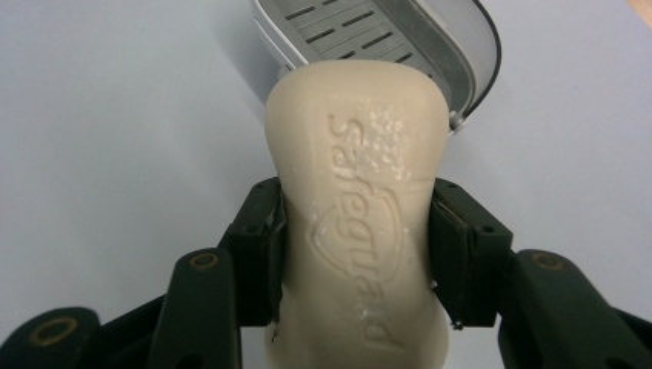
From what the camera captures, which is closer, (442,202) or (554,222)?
(442,202)

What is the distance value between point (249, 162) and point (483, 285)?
14.5 centimetres

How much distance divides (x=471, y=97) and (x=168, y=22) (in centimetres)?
18.0

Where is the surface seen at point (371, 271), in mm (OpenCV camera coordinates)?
(11, 20, 78)

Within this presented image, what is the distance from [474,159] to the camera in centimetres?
20.5

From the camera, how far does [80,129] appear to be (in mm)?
183

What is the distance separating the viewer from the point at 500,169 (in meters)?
0.20

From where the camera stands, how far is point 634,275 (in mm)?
201

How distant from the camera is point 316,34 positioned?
0.546ft

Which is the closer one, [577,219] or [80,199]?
[80,199]

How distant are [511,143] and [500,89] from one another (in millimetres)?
37

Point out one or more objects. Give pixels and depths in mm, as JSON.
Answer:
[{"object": "soap dish", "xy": [454, 57], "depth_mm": 175}]

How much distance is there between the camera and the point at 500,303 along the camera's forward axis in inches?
2.82

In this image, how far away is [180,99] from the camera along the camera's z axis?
0.19 meters

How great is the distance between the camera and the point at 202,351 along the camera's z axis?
47 millimetres

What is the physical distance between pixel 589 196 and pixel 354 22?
0.591 ft

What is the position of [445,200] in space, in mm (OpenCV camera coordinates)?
(31, 4, 85)

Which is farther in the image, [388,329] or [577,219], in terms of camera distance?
[577,219]
